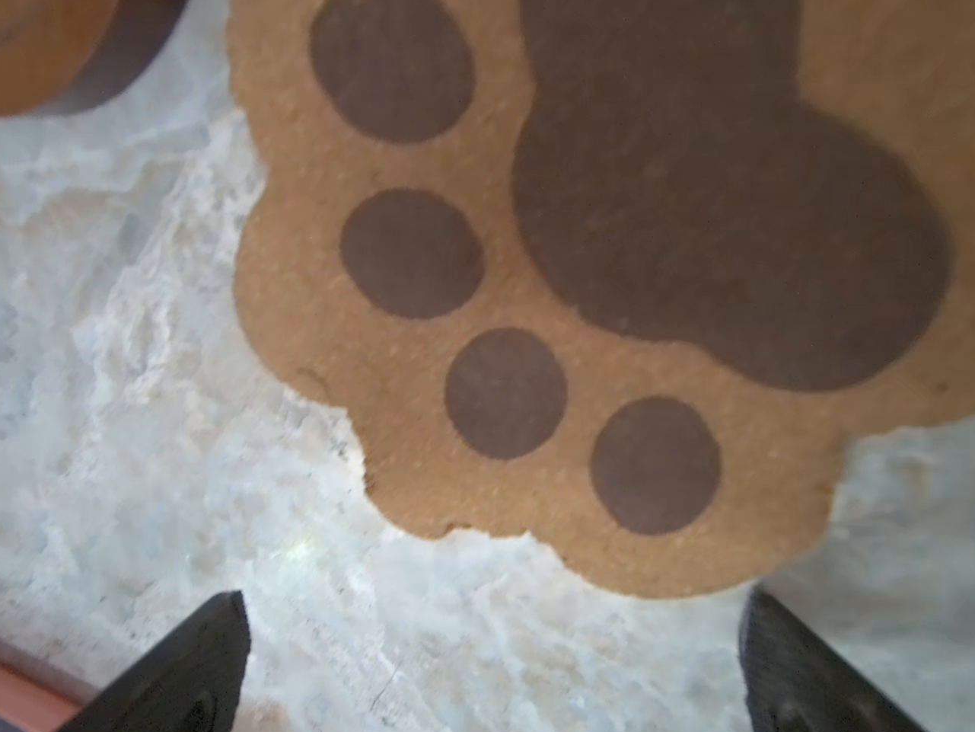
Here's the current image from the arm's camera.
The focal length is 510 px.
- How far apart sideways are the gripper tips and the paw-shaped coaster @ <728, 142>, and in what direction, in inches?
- 1.3 in right
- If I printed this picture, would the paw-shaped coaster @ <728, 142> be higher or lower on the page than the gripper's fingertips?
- higher
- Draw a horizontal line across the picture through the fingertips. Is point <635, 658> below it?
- yes
